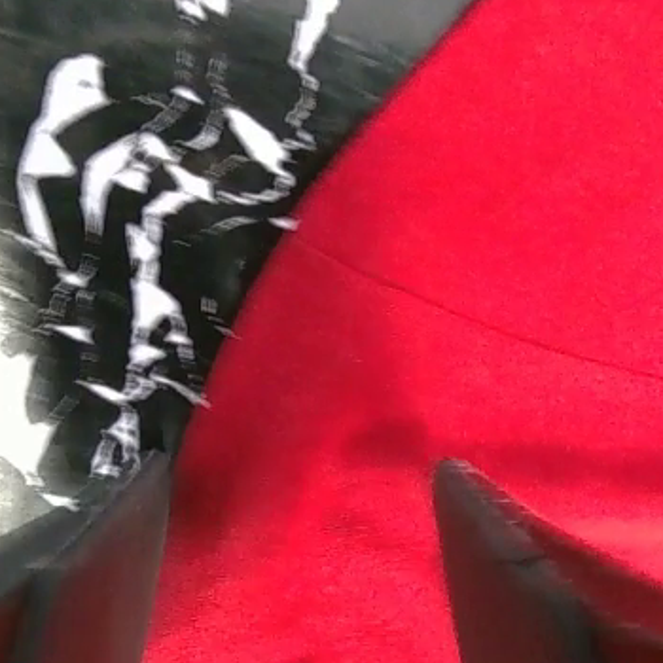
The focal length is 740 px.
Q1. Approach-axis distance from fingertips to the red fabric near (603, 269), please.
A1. 4.0 centimeters

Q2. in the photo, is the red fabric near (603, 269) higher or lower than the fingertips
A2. higher

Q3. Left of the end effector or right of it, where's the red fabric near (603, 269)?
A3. right

